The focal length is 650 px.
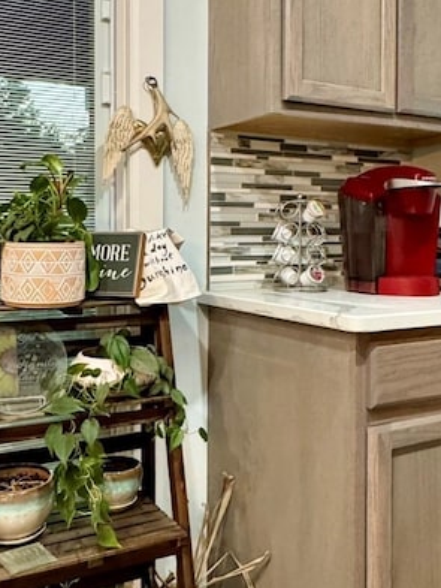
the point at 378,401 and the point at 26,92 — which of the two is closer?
the point at 378,401

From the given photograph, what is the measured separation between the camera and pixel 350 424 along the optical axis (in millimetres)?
1319

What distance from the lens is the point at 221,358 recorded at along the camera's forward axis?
5.82 feet

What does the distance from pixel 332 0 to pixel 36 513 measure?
136cm

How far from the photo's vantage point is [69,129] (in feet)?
5.51

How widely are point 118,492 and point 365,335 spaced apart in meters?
0.64

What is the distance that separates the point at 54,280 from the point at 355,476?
0.70 metres

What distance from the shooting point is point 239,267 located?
1.90m

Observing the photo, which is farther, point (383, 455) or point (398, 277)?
point (398, 277)

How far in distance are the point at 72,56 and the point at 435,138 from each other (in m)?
1.15

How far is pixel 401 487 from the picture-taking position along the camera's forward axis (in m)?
1.38

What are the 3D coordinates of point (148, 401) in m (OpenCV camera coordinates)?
(-0.15, 0.22, 1.37)

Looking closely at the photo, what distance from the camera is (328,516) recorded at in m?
1.40

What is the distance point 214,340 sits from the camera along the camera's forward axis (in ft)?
5.95

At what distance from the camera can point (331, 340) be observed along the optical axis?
4.47 feet

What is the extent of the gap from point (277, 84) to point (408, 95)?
0.42m

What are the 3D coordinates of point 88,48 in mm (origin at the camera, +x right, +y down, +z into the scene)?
(-349, -651, 1681)

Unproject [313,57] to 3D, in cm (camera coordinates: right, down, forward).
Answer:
(23, -59, 158)

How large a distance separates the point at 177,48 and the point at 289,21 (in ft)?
1.14

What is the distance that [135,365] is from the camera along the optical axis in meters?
1.36
